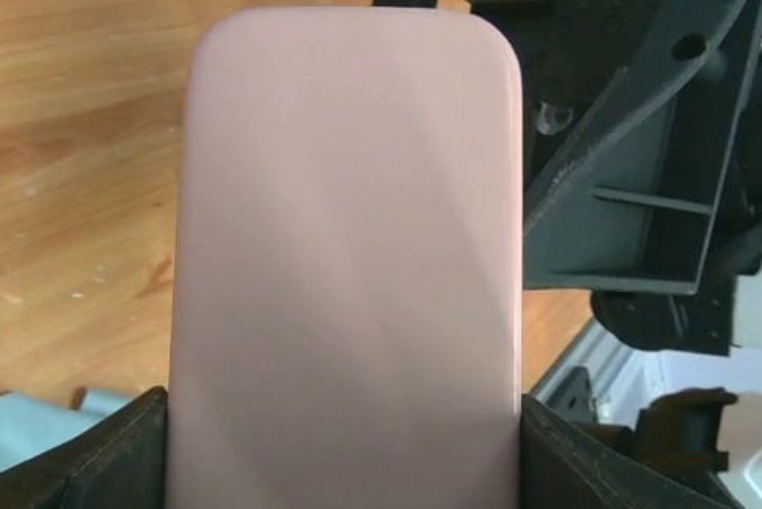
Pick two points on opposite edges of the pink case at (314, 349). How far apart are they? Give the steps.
True size ≈ 6.5 cm
Edges: (171, 346), (520, 355)
Size in pixels = √((520 - 171)² + (355 - 346)²) = 349 px
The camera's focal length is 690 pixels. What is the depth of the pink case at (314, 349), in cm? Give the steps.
Distance from the camera = focal length · true size / size in pixels = 690 · 6.5 / 349 = 12.9 cm
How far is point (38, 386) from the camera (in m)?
0.24
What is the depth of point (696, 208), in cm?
18.6
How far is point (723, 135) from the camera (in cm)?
18.5
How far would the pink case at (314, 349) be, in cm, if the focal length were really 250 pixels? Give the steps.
Distance from the camera = focal length · true size / size in pixels = 250 · 6.5 / 349 = 4.7 cm
